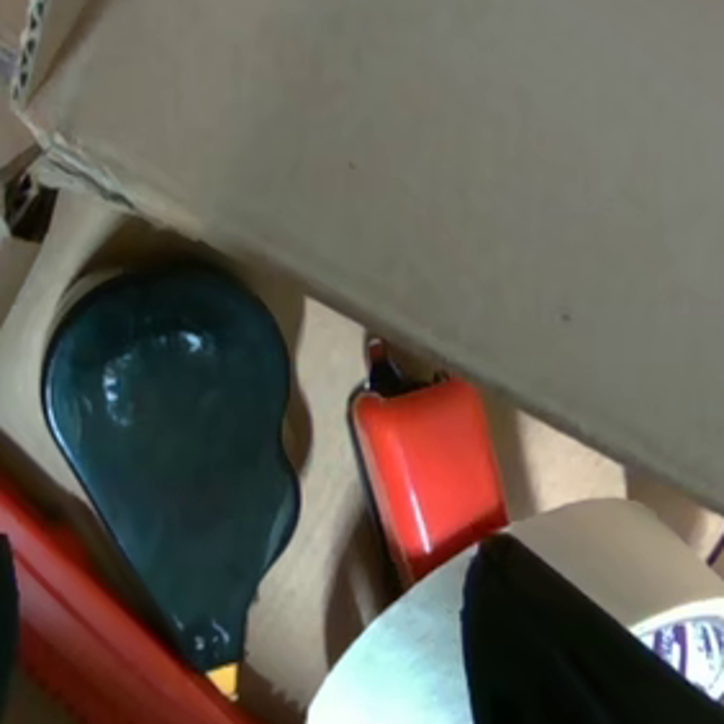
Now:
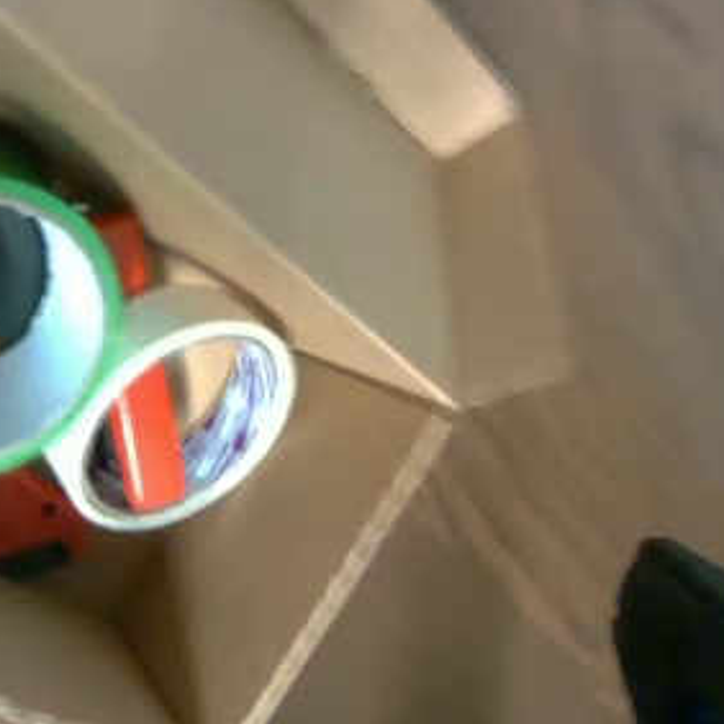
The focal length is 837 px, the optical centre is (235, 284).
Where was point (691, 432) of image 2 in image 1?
out of view
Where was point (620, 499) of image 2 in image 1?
out of view
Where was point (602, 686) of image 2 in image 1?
out of view
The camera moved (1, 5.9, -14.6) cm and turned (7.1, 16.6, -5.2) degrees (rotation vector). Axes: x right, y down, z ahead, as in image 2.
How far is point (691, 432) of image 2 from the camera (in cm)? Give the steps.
Match in image 1: out of view, so can't triangulate
Depth ≈ 56.8 cm
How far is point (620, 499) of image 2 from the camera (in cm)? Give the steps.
Match in image 1: out of view, so can't triangulate
Depth ≈ 53.1 cm
